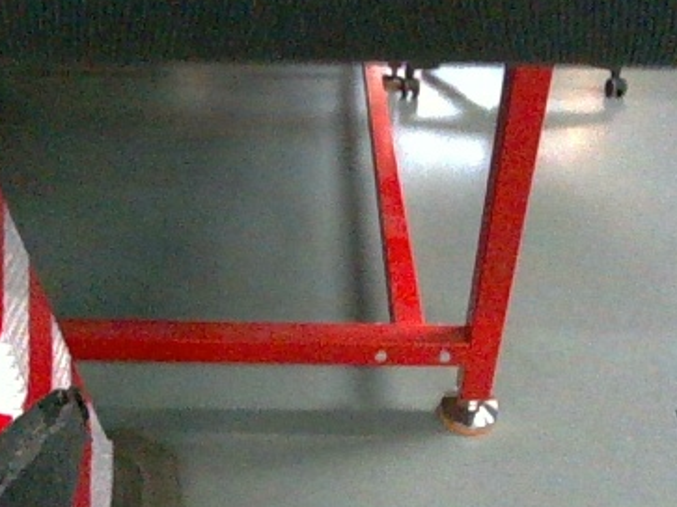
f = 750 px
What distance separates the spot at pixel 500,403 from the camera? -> 1.022 m
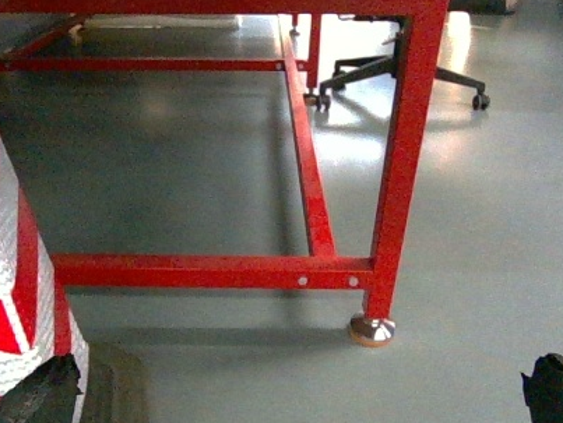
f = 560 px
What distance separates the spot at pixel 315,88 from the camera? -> 2.111 m
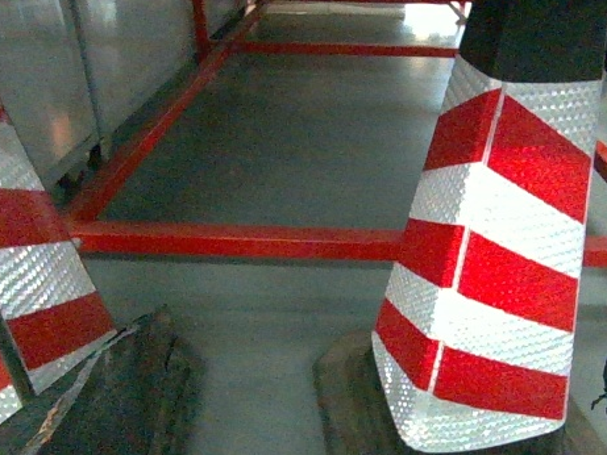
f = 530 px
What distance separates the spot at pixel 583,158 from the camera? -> 0.465 m
